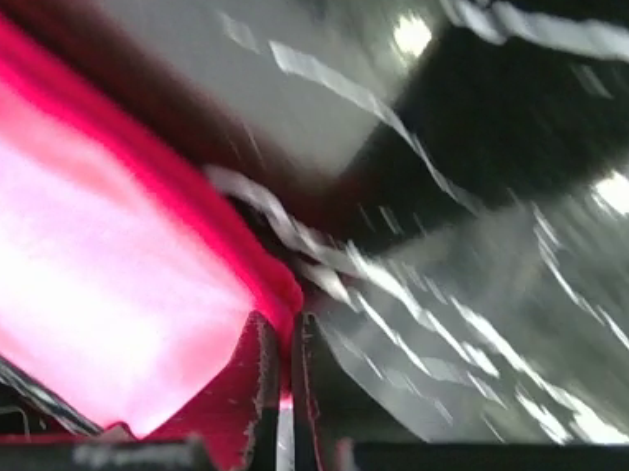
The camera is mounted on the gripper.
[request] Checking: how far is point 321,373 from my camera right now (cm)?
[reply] About 10.6 centimeters
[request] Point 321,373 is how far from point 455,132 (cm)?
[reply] About 4.4 centimeters
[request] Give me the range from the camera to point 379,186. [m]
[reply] About 0.119 meters
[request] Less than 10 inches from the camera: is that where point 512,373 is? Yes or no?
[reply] Yes
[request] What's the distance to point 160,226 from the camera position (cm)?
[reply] About 14.1 centimeters
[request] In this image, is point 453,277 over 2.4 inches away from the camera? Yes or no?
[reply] Yes
